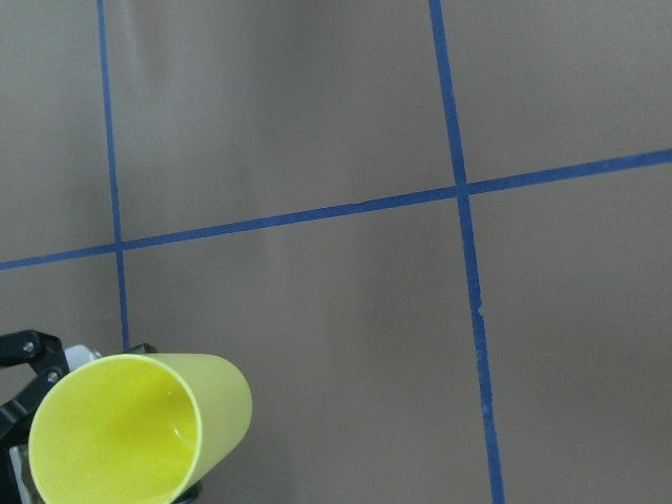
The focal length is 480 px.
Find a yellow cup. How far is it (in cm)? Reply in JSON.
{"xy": [131, 427], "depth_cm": 24.7}
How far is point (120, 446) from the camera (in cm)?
23.8
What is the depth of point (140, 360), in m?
0.211
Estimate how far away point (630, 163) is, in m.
0.363
